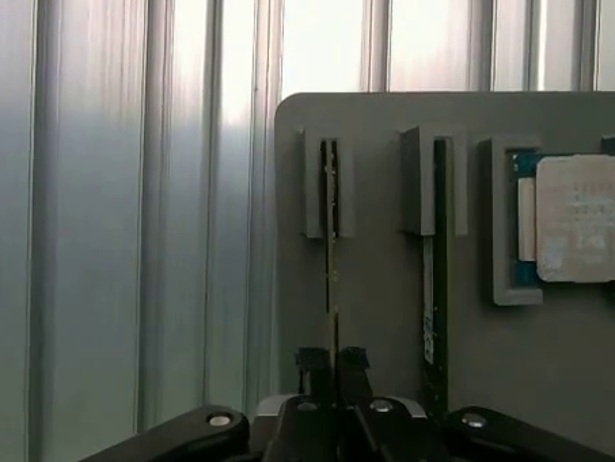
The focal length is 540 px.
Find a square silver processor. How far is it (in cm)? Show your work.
Position in the image: (593, 201)
Opposite edges: (595, 155), (595, 281)
Span in the image = 281 − 155 = 126 px
Physical span ≈ 4.3 cm
Distance = focal length × physical span / span in the image = 540 × 4.3 / 126 = 18.4 cm
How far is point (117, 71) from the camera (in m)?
0.192
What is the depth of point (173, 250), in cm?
19.3
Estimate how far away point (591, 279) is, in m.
0.179
